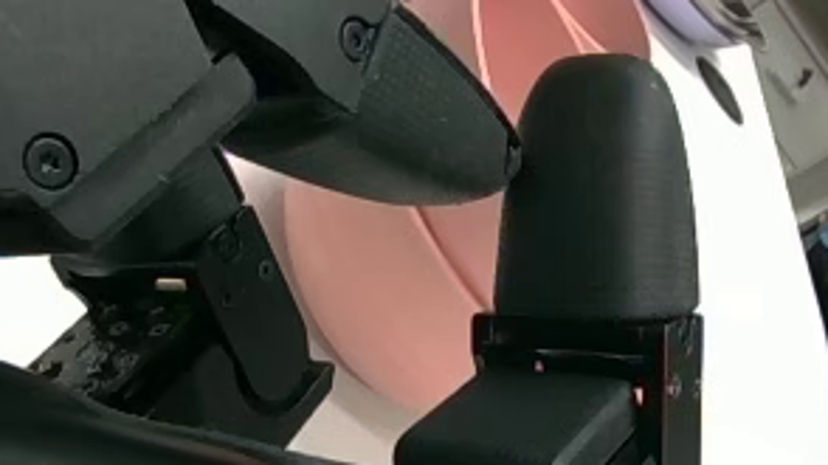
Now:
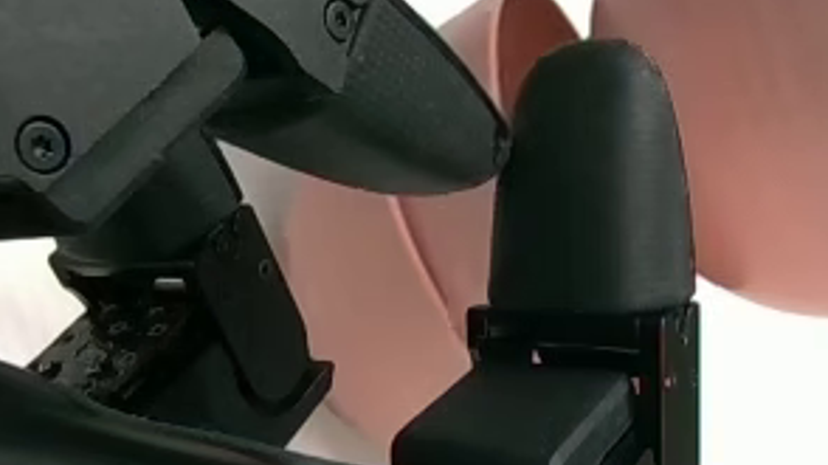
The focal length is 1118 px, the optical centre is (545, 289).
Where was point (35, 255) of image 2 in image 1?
hidden
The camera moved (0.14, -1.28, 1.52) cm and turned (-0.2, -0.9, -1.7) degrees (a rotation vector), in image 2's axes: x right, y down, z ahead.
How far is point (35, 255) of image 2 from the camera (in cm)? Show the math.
Match in image 1: hidden, so can't triangulate
Depth by eye ≈ 22.5 cm
